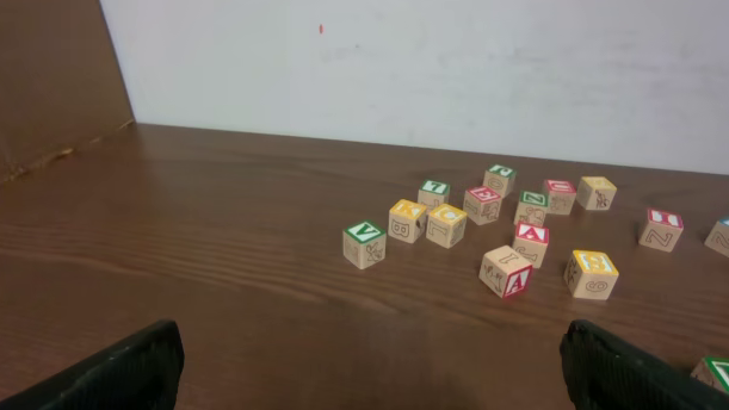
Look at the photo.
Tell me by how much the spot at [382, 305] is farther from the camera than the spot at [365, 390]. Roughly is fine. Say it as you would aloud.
seven centimetres
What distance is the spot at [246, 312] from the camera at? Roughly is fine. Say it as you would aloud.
thirty-two centimetres
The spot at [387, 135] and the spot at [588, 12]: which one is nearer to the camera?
the spot at [588, 12]
